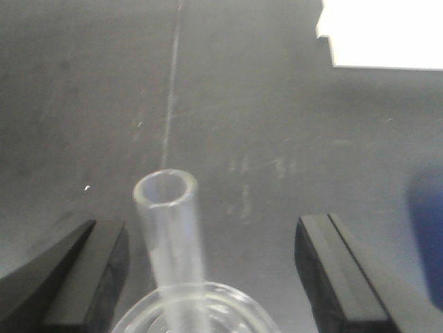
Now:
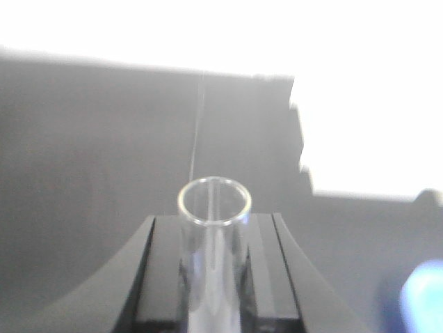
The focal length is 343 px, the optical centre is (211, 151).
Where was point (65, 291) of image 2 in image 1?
[20, 170]
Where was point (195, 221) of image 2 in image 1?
moved
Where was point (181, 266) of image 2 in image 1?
moved
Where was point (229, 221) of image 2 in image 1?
moved
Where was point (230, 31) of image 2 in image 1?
out of view
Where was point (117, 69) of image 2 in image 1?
out of view
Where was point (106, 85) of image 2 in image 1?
out of view
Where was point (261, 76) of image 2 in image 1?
out of view
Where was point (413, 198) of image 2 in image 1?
out of view
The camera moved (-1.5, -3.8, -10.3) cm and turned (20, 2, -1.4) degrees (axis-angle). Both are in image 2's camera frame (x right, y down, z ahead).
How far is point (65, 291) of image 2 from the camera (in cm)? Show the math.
Match in image 1: (20, 170)
Lens distortion: small
With the camera's turn undone = (20, 170) rotated by (-20, -2, 1.4) degrees = (-15, 294)
Shift in x = -15 - 65 = -80 px
Pixels from centre = -15 - 211 = -226 px
Depth = (focal length * move right - pixels from centre * move ahead) / shift = (343 * (-1.5) - (-226) * (-10.3)) / (-80) = (-514.5 - 2327.8) / (-80) = -2842.3 / (-80) = 35.5 cm
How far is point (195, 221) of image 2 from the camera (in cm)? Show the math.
Match in image 1: it moved, so can't triangulate
Depth by eye: about 8.6 cm
